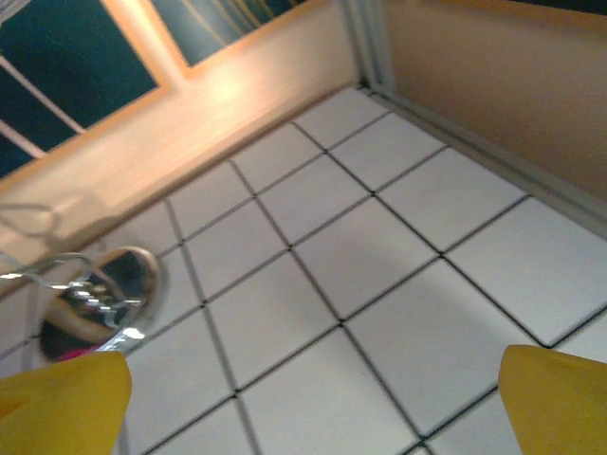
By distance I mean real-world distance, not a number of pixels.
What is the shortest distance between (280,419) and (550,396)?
0.232 m

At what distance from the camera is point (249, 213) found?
1.401 feet

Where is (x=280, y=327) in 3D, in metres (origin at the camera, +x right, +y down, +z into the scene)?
(-0.020, 0.082, 0.319)

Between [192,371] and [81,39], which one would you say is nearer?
[192,371]

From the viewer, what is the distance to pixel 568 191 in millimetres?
307

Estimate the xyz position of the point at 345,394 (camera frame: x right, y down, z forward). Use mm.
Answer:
(30, 117, 267)

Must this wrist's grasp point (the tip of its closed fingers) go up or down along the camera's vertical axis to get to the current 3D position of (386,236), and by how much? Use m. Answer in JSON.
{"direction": "up", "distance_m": 0.030}

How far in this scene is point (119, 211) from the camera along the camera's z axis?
52.0 cm

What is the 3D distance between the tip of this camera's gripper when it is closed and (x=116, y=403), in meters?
0.047

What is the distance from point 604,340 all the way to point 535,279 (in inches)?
2.18

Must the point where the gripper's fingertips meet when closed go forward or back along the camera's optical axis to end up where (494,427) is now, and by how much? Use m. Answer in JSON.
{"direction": "forward", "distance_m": 0.132}

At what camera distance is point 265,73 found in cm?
50.1

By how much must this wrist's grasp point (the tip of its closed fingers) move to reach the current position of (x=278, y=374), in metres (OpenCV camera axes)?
(-0.022, 0.078, 0.200)

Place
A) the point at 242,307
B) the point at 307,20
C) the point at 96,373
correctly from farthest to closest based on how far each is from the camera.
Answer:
the point at 307,20 > the point at 242,307 > the point at 96,373

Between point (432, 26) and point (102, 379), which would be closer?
point (102, 379)

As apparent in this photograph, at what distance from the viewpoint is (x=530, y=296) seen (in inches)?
10.51

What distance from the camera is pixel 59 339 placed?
1.230 feet

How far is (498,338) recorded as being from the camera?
256mm

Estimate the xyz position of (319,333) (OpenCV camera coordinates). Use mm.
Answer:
(13, 83, 304)

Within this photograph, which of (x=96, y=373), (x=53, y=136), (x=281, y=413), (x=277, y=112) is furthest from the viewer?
(x=277, y=112)

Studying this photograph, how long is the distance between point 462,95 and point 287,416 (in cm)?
37.4

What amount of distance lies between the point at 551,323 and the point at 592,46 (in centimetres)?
20.3

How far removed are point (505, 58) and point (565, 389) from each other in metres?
0.360

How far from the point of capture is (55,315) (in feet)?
1.299

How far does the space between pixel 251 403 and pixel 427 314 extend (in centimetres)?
15.0

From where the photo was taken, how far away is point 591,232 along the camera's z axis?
11.08 inches

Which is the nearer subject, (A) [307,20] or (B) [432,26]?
(B) [432,26]
